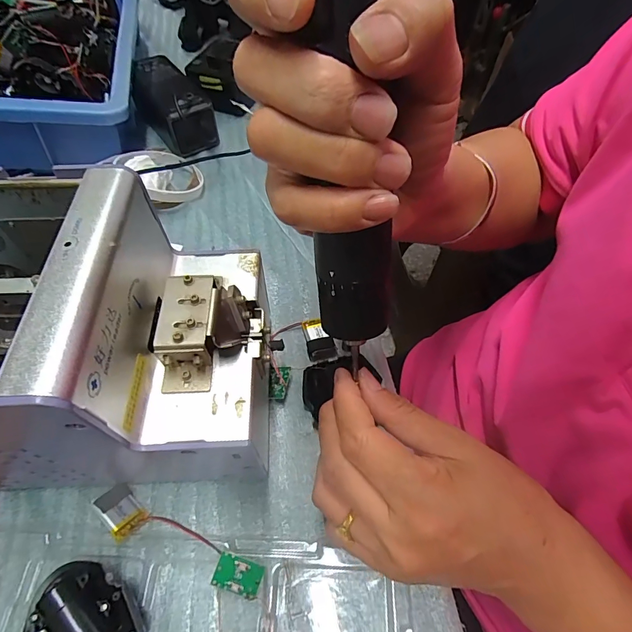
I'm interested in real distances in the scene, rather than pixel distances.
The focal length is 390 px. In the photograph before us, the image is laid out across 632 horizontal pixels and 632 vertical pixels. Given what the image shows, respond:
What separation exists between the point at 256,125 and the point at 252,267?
0.385ft

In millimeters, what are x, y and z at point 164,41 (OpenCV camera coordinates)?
(-225, -407, 580)

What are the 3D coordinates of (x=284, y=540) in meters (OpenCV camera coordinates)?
(-0.019, 0.134, 0.233)

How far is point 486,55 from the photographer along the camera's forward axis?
146.5 cm

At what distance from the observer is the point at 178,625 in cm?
21.1

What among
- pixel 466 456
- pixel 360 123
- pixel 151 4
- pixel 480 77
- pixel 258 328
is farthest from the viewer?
pixel 480 77

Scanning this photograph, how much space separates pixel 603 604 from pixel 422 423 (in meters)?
0.11

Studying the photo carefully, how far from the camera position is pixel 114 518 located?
0.23 meters

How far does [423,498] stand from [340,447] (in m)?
0.04

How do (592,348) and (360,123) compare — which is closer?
(360,123)

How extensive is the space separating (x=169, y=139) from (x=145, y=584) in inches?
16.91

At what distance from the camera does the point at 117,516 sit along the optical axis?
233 mm

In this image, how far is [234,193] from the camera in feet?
1.32

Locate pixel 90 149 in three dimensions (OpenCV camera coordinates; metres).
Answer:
(-0.221, -0.164, 0.384)

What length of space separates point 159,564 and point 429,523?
0.16 meters

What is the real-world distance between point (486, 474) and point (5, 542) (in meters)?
0.28

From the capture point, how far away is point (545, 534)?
173mm

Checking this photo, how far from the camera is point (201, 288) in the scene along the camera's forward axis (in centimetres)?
21.0

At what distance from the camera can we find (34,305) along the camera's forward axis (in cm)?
15.0

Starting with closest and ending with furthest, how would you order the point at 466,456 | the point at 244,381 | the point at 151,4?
the point at 466,456 < the point at 244,381 < the point at 151,4

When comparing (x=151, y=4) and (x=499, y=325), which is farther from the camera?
(x=151, y=4)

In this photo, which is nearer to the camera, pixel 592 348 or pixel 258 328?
pixel 592 348

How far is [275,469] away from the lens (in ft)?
0.84
